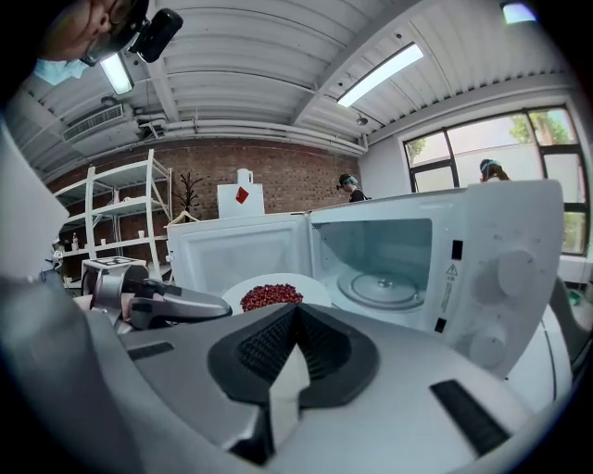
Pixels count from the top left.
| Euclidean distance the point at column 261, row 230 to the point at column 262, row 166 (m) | 2.1 |
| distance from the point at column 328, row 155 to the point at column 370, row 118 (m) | 1.1 |
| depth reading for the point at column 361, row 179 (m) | 2.9 |
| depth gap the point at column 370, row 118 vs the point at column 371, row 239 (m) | 1.4 |
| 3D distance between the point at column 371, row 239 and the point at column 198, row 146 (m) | 2.5 |
